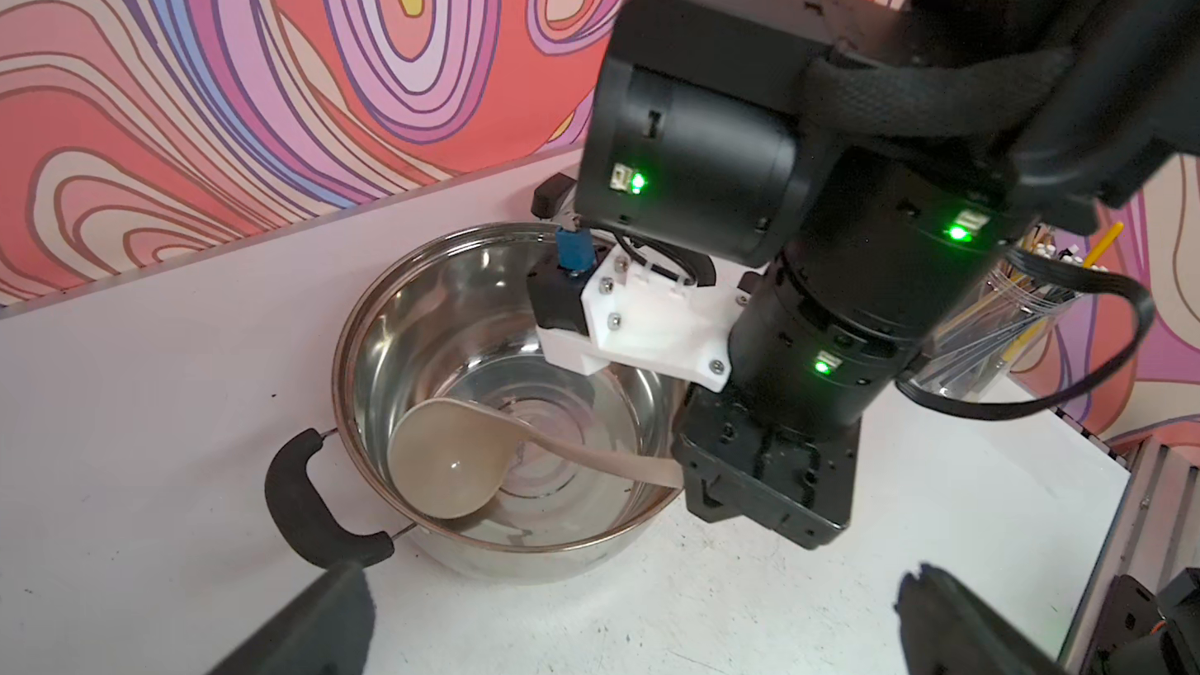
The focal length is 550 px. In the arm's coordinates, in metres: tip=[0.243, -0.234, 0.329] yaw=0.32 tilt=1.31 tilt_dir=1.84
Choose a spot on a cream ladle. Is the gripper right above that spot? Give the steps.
Cream ladle: pixel (446, 461)
Going straight down, the gripper lands: below the image
Gap right in the image: about -0.083 m
Gap up in the image: about 0.167 m
Image right, in the arm's axes = (cos(yaw), sin(yaw)) = (cos(0.32), sin(0.32)) = (0.949, 0.315)
Image up, in the arm's axes = (-sin(yaw), cos(yaw)) = (-0.315, 0.949)
Move = gap right * image right + gap up * image up = -0.083 * (0.949, 0.315) + 0.167 * (-0.315, 0.949) = (-0.131, 0.132) m
Target = tip + move = (0.243, -0.234) + (-0.131, 0.132) = (0.112, -0.102) m
Length of the move = sqrt((-0.131)^2 + 0.132^2) = 0.186 m
Lined up (within 0.02 m)? 0.186 >= 0.02, so no
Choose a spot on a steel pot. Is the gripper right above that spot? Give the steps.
Steel pot: pixel (426, 313)
Going straight down, the gripper lands: below the image
Gap right in the image: about -0.123 m
Gap up in the image: about 0.270 m
Image right, in the arm's axes = (cos(yaw), sin(yaw)) = (cos(0.32), sin(0.32)) = (0.949, 0.315)
Image up, in the arm's axes = (-sin(yaw), cos(yaw)) = (-0.315, 0.949)
Move = gap right * image right + gap up * image up = -0.123 * (0.949, 0.315) + 0.270 * (-0.315, 0.949) = (-0.202, 0.217) m
Target = tip + move = (0.243, -0.234) + (-0.202, 0.217) = (0.041, -0.017) m
Length of the move = sqrt((-0.202)^2 + 0.217^2) = 0.296 m
Lined up (within 0.02 m)? 0.296 >= 0.02, so no
